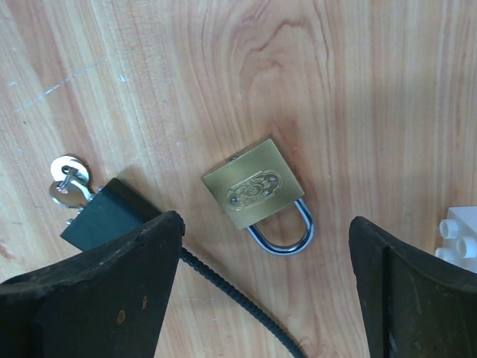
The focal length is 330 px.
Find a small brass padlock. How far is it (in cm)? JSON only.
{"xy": [252, 183], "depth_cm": 15.1}
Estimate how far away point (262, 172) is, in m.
0.149
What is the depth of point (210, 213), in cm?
16.3
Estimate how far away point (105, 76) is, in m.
0.139
